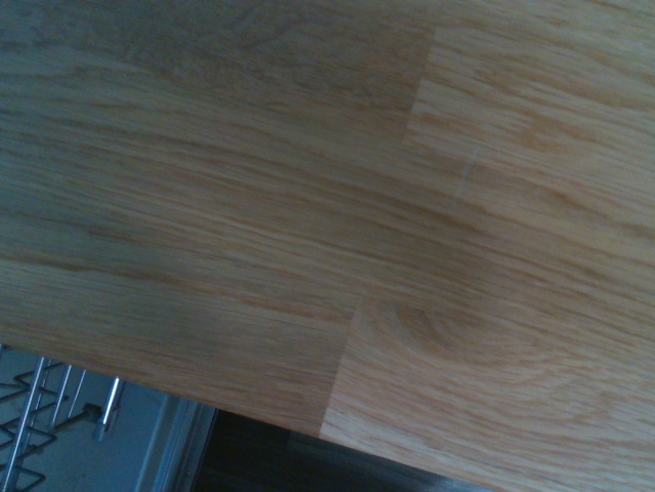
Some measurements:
depth from camera for the spot at <511, 450>
[inches] A rough figure will do.
Answer:
9 inches
distance camera the spot at <562, 436>
[inches] A rough figure will do.
Answer:
9 inches
How far away from the viewer does the spot at <34, 258> sit (inches)? A rough figure will do.
Answer:
9 inches
How far does the camera sit from the spot at <505, 464> (inches)? A rough figure will do.
Answer:
9 inches
What's the spatial distance between the spot at <156, 313> and the spot at <562, 436> (inches)? A rough figure will do.
Answer:
6 inches
